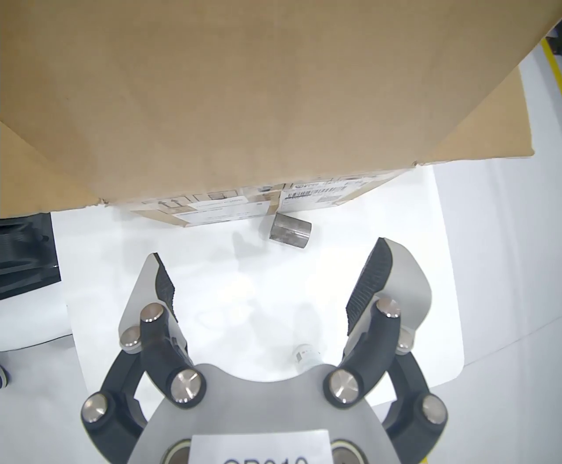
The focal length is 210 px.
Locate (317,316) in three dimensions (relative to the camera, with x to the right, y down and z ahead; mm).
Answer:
(63, 119, 308)

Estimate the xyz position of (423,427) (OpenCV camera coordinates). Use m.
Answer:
(0.047, 0.059, 0.062)

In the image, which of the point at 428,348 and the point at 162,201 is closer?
the point at 162,201

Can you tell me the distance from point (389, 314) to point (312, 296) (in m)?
0.244

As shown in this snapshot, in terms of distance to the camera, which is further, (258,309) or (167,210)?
(258,309)

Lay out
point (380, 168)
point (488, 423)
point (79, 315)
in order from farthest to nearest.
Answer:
point (488, 423) → point (79, 315) → point (380, 168)

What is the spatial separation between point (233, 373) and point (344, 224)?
0.265m

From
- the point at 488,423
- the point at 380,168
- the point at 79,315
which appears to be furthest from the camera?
the point at 488,423

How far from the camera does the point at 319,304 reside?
0.309 meters

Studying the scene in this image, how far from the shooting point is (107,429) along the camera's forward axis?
0.061 metres

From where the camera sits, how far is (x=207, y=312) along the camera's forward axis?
0.987ft

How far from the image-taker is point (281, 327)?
30.6 centimetres

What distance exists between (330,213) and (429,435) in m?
0.269

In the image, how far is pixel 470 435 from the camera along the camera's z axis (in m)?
0.945

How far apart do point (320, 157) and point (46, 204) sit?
0.189 m

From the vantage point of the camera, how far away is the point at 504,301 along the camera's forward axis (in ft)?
3.157

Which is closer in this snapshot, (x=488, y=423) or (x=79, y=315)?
(x=79, y=315)

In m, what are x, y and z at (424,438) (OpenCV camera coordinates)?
(0.046, 0.062, 0.060)

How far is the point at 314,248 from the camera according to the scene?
309 millimetres

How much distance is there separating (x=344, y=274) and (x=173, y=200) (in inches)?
9.79

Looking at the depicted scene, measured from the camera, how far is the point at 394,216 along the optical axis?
0.316 meters

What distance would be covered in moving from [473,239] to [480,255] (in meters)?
0.086

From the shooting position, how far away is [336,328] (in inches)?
12.19
